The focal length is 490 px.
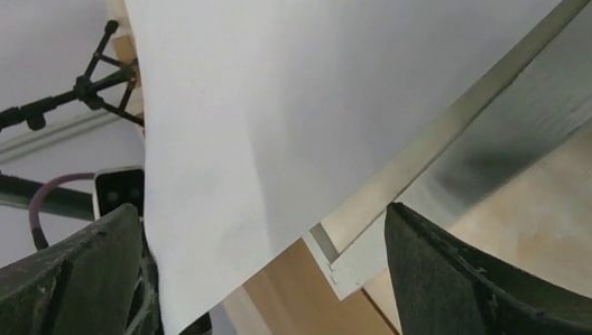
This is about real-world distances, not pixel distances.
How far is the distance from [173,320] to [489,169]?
19.3cm

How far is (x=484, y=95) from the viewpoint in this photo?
0.467ft

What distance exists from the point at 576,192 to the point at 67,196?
1.815 ft

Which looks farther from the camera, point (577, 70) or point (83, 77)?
point (83, 77)

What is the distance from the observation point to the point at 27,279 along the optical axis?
0.084 meters

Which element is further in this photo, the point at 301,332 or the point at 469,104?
the point at 301,332

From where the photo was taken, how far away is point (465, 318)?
0.090m

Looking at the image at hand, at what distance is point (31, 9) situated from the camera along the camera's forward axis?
67.0cm

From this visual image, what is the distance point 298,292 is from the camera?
1.386ft

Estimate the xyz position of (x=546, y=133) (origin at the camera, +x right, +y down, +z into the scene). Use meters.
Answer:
(0.066, -0.009, 0.130)

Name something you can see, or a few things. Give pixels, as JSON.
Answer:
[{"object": "sheet", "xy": [340, 18]}]

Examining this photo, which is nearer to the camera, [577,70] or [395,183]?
[577,70]

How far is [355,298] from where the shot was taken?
1.032 feet

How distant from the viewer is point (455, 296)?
95 mm

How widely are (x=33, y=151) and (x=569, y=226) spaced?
3.342 ft

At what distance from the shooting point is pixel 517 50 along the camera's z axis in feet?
0.424

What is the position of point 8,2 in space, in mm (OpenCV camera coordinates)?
(-398, -227, 639)

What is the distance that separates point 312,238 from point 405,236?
0.482 ft
